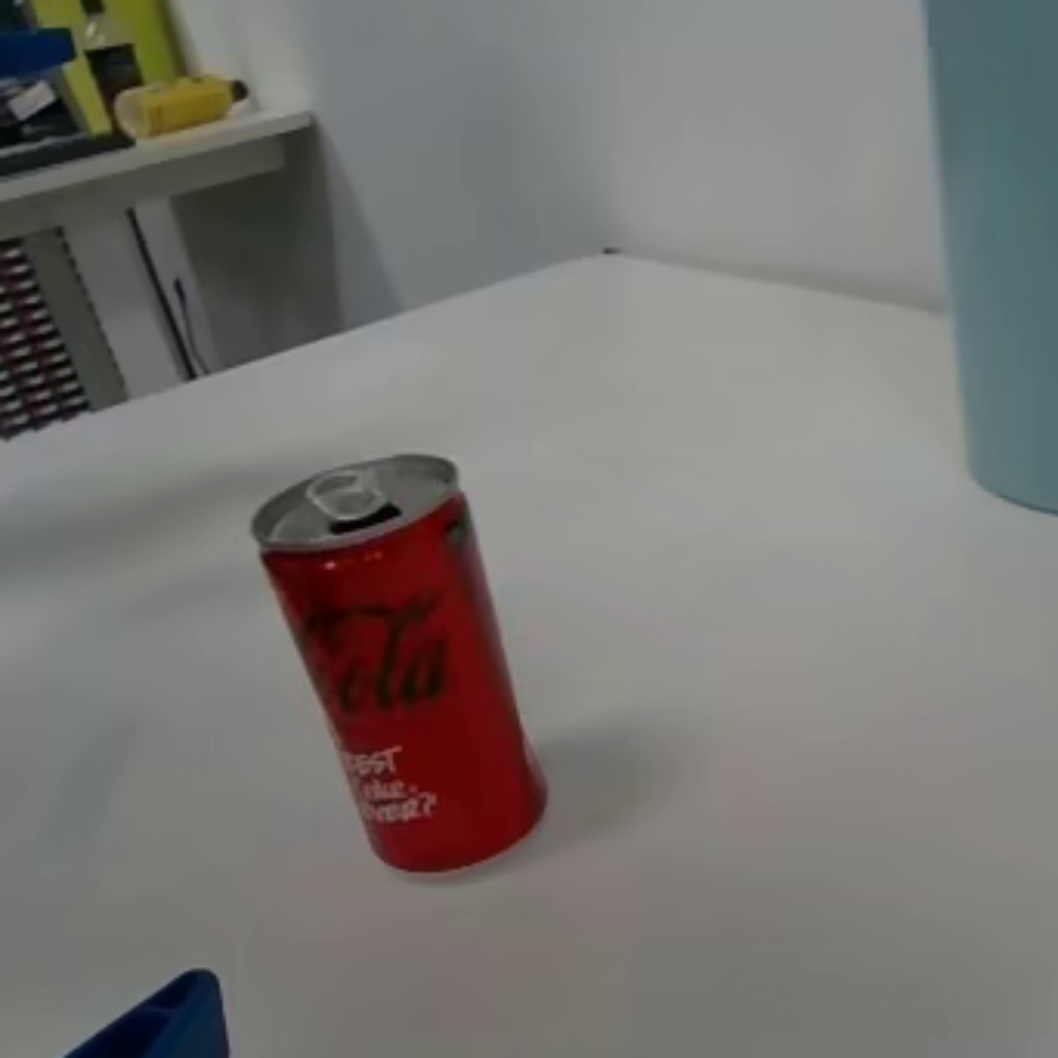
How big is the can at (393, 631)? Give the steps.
Physical size ≈ 11.0 cm
Opposite edges: (343, 464), (464, 867)
Size in pixels = √((464 − 343)² + (867 − 464)²) = 421 px
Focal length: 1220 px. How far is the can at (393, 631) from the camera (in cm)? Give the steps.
Distance = focal length × physical size ÷ size in pixels = 1220 × 11.0 ÷ 421 = 31.9 cm
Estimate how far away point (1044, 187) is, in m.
0.395
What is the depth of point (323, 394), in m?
0.786
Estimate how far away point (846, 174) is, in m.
0.745
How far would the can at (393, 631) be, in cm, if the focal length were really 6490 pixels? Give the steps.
Distance = focal length × physical size ÷ size in pixels = 6490 × 11.0 ÷ 421 = 169.6 cm
